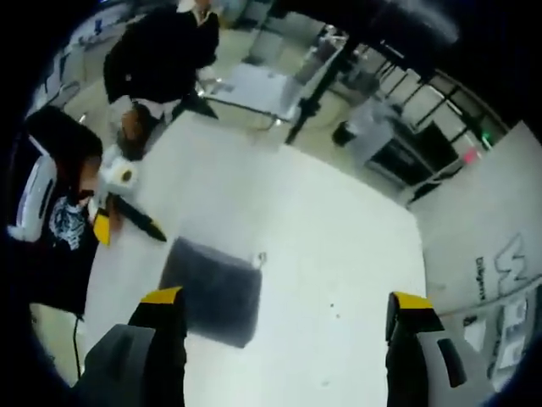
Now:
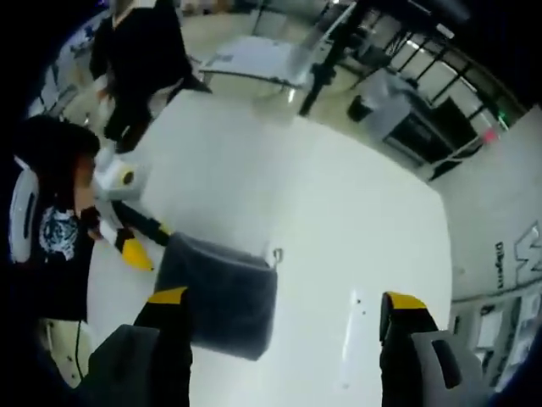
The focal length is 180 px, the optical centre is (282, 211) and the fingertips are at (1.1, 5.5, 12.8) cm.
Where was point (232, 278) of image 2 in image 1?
[222, 275]
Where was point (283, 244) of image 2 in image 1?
[267, 250]
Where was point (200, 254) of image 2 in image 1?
[195, 254]
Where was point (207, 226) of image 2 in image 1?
[200, 231]
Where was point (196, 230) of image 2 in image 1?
[191, 233]
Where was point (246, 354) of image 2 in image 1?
[233, 342]
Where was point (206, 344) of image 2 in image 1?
[198, 331]
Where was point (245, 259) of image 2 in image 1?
[233, 260]
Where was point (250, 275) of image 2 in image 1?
[238, 273]
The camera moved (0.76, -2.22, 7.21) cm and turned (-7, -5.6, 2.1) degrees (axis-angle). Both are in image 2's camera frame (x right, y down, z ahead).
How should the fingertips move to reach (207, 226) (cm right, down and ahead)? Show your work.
In image 1: (200, 231)
Lens distortion: too large to triangulate
Depth ≈ 31.9 cm
Right of the camera ≈ -14.0 cm
Down from the camera ≈ 2.8 cm
From the fingertips = (right, down, depth) - fingertips = (-14.0, 2.8, 31.9) - (1.1, 5.5, 12.8) = (-15.1, -2.7, 19.1) cm
Between the fingers? no
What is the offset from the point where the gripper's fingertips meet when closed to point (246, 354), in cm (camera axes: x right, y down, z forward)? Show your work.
In image 1: (233, 342)
Lens distortion: too large to triangulate
Depth ≈ 21.8 cm
Right of the camera ≈ -5.6 cm
Down from the camera ≈ 22.8 cm
From the fingertips = (right, down, depth) - fingertips = (-5.6, 22.8, 21.8) - (1.1, 5.5, 12.8) = (-6.7, 17.3, 9.0) cm
Between the fingers? no
